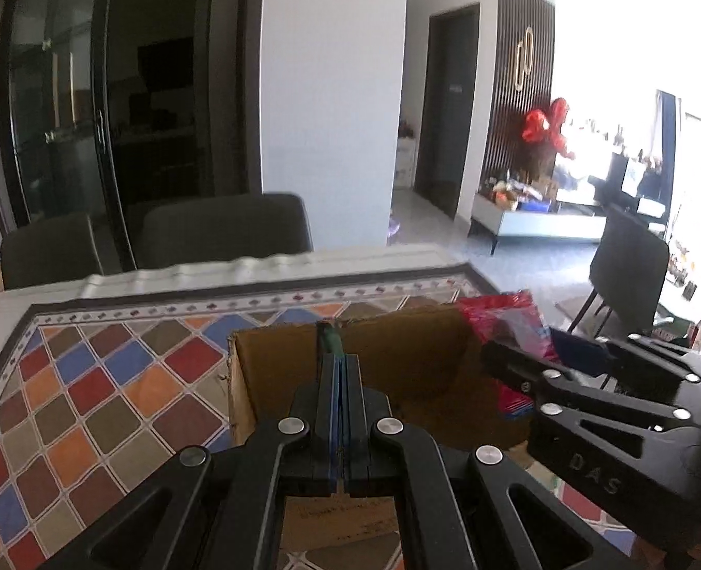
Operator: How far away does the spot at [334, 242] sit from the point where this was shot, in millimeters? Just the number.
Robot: 1493
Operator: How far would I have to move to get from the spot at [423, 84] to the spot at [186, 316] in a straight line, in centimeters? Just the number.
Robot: 339.3
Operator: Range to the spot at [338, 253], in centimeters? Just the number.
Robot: 65.2
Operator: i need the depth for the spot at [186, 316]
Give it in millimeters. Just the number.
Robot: 453
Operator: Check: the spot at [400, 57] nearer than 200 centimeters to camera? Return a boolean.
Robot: true
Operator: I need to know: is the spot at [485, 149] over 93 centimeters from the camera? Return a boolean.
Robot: true
